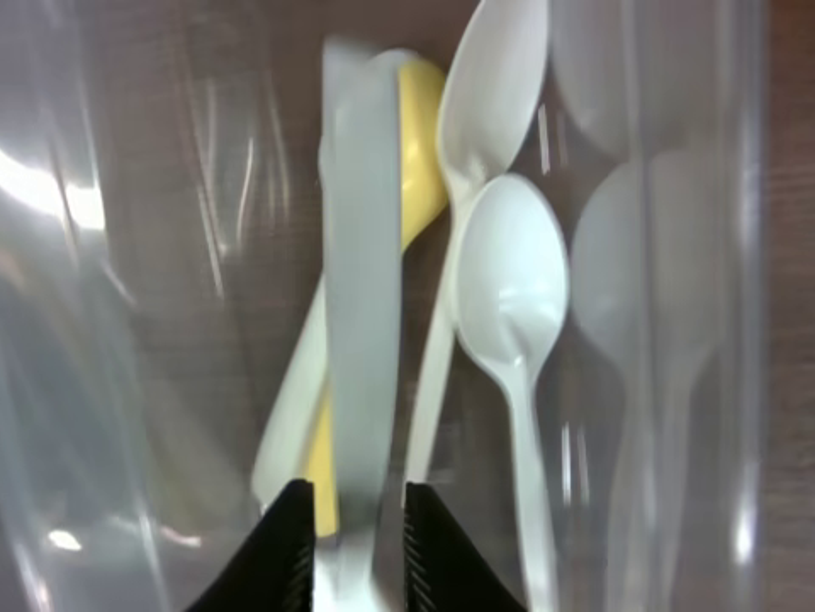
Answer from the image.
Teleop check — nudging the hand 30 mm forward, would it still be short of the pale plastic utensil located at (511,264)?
yes
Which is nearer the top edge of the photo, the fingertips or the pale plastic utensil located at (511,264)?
The pale plastic utensil located at (511,264) is nearer the top of the photo than the fingertips.
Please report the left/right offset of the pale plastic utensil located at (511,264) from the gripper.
43 mm right to line up with the pale plastic utensil located at (511,264).
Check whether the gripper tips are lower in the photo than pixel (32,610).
No.
